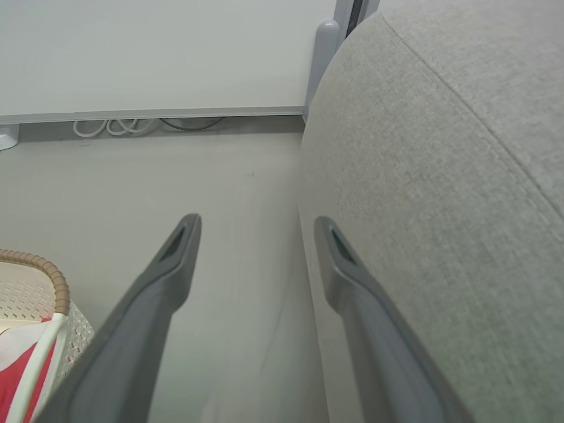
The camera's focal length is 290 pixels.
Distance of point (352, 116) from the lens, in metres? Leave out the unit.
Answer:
0.213
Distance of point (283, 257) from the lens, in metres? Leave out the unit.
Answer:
0.460
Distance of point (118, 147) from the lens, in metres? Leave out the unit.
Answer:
0.590
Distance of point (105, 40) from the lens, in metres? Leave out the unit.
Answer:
0.441
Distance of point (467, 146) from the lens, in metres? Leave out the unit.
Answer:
0.131
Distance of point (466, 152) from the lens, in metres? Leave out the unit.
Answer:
0.130
